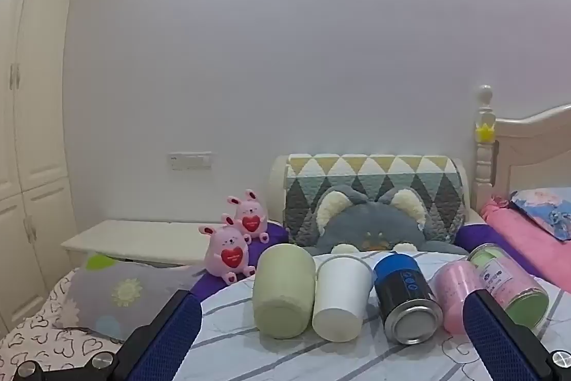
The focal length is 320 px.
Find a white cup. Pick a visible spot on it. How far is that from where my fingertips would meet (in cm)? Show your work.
Where the fingertips would meet: at (329, 283), depth ≈ 13.1 cm
White cup: at (340, 300), depth ≈ 31.7 cm
Forward = object depth - fingertip depth = 31.7 - 13.1 = 18.6 cm
Right of the fingertips ≈ 1.1 cm
Down from the fingertips ≈ 6.8 cm
Total distance = √(forward² + right² + down²) = √(18.6² + 1.1² + 6.8²) = 19.8 cm
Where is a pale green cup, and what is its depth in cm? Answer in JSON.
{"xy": [283, 300], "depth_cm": 31.7}
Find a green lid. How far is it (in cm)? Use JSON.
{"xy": [528, 309], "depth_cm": 28.6}
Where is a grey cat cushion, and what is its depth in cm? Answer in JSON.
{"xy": [373, 228], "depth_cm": 97.6}
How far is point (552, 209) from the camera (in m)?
0.962
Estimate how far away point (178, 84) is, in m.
1.241
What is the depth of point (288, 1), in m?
1.104
